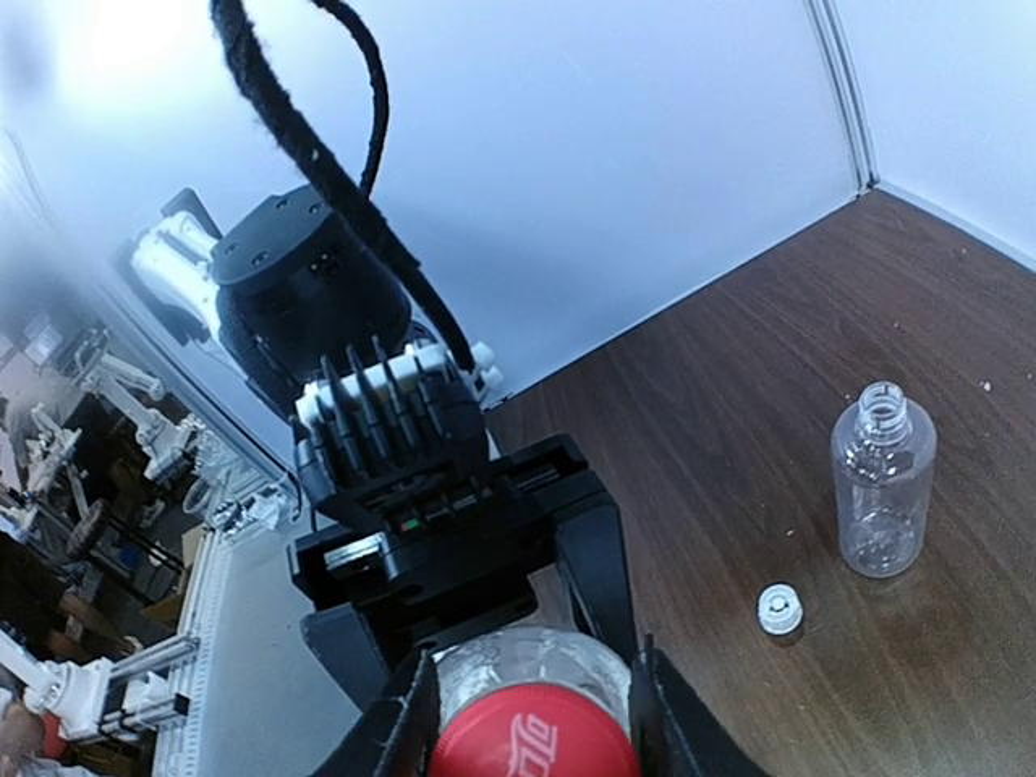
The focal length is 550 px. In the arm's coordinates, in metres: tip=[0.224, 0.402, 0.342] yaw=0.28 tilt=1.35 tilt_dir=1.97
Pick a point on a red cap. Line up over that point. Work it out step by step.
Red cap: pixel (538, 729)
Where the gripper would land: below the image
Gap right in the image ≈ 0.011 m
Gap up in the image ≈ -0.017 m, after correcting for the viewing angle (in raw pixels, the point is above the landing spot)
Image right, in the arm's axes = (cos(yaw), sin(yaw)) = (cos(0.28), sin(0.28)) = (0.961, 0.276)
Image up, in the arm's axes = (-sin(yaw), cos(yaw)) = (-0.276, 0.961)
Move = gap right × image right + gap up × image up = 0.011 × (0.961, 0.276) + (-0.017) × (-0.276, 0.961) = (0.015, -0.013) m
New position = tip + move = (0.224, 0.402) + (0.015, -0.013) = (0.239, 0.389) m
Distance to move = √(0.015² + (-0.013)²) = 0.01985 m
Lined up before moving (within 0.02 m)? 0.01985 < 0.02, so yes
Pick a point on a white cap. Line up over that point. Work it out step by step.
White cap: pixel (779, 602)
Where the gripper would land: below the image
Gap right in the image ≈ 0.046 m
Gap up in the image ≈ 0.140 m
Image right, in the arm's axes = (cos(yaw), sin(yaw)) = (cos(0.28), sin(0.28)) = (0.961, 0.276)
Image up, in the arm's axes = (-sin(yaw), cos(yaw)) = (-0.276, 0.961)
Move = gap right × image right + gap up × image up = 0.046 × (0.961, 0.276) + 0.140 × (-0.276, 0.961) = (0.006, 0.147) m
New position = tip + move = (0.224, 0.402) + (0.006, 0.147) = (0.230, 0.549) m
Distance to move = √(0.006² + 0.147²) = 0.147 m
Lined up before moving (within 0.02 m)? 0.147 ≥ 0.02, so no
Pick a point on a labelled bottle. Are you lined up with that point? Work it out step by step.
Labelled bottle: pixel (883, 437)
Where the gripper would land: below the image
Gap right in the image ≈ 0.133 m
Gap up in the image ≈ 0.148 m
Image right, in the arm's axes = (cos(yaw), sin(yaw)) = (cos(0.28), sin(0.28)) = (0.961, 0.276)
Image up, in the arm's axes = (-sin(yaw), cos(yaw)) = (-0.276, 0.961)
Move = gap right × image right + gap up × image up = 0.133 × (0.961, 0.276) + 0.148 × (-0.276, 0.961) = (0.087, 0.179) m
New position = tip + move = (0.224, 0.402) + (0.087, 0.179) = (0.311, 0.581) m
Distance to move = √(0.087² + 0.179²) = 0.199 m
Lined up (within 0.02 m)? 0.199 ≥ 0.02, so no
